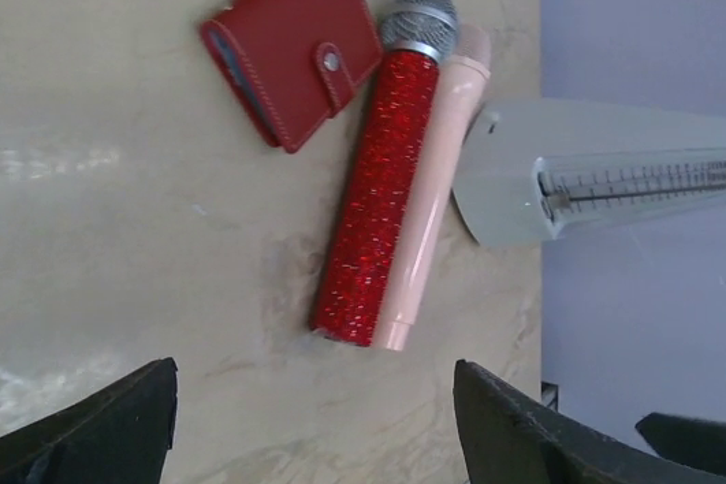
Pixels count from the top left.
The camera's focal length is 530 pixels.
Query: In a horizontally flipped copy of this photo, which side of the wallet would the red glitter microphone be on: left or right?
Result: left
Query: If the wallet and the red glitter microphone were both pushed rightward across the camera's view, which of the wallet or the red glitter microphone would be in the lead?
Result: the red glitter microphone
